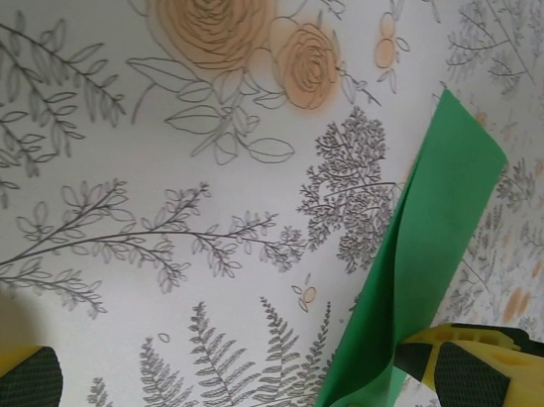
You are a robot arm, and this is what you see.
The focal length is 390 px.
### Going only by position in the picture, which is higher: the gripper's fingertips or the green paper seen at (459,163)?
In the picture, the green paper seen at (459,163) appears higher than the gripper's fingertips.

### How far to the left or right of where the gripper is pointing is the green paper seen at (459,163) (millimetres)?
Should be 122 mm to the right.

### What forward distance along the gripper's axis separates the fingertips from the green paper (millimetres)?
The green paper: 139 mm.

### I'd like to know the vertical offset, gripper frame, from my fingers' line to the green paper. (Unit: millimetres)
It's 6 mm up.

